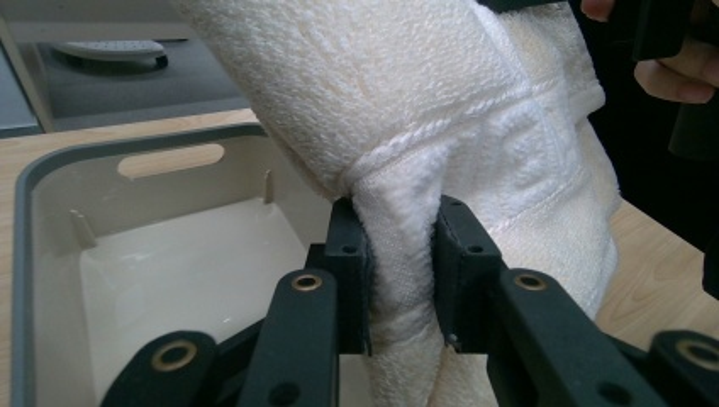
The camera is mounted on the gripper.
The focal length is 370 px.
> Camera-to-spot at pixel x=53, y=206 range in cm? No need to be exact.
Close to 26 centimeters.
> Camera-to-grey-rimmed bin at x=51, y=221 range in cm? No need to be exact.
Close to 25 centimeters.
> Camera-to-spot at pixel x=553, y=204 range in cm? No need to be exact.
Close to 13 centimeters.
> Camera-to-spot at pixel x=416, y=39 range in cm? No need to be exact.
Close to 9 centimeters.
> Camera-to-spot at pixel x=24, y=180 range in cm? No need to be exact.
Close to 23 centimeters.
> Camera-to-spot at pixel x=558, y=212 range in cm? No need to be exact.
Close to 14 centimeters.
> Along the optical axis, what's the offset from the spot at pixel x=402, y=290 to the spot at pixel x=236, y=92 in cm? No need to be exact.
155 centimeters behind.
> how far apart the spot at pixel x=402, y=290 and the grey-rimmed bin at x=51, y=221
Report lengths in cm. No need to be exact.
Estimated: 28 centimeters.
